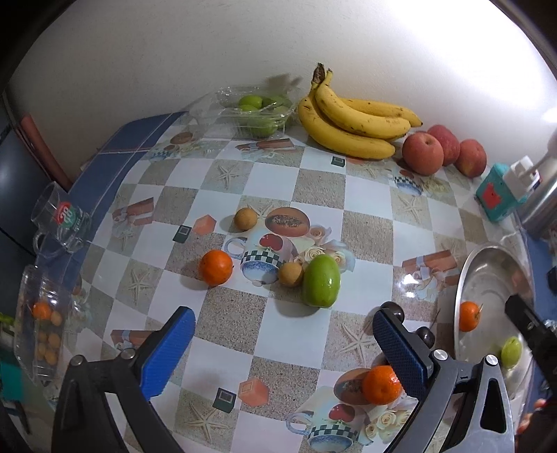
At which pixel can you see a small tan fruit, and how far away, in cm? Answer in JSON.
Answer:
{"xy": [291, 274], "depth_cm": 20.4}

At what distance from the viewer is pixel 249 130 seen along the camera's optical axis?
0.322 m

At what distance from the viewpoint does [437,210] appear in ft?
0.833

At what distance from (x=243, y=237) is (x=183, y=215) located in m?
0.094

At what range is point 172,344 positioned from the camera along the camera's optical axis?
8.0cm

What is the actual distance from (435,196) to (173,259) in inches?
15.22

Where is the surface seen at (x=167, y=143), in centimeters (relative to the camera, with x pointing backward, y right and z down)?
(-35.4, -23.2, -20.8)

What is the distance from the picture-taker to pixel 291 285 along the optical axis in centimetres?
20.6

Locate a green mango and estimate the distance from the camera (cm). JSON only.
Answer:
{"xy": [321, 281], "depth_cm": 18.7}

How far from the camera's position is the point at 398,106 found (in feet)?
0.886

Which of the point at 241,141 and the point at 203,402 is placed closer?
the point at 203,402

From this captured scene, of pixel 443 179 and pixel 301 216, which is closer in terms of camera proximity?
pixel 301 216

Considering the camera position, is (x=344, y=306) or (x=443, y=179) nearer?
(x=344, y=306)

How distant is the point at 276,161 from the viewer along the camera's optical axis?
0.299 m

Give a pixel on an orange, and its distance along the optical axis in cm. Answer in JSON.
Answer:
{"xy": [216, 267], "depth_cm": 20.1}

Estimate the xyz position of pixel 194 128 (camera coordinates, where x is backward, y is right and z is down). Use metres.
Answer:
(-0.367, -0.181, -0.241)

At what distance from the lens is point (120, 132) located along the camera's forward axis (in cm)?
42.4

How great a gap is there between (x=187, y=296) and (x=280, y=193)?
170 millimetres

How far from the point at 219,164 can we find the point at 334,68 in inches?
11.22

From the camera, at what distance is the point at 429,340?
16.5 cm
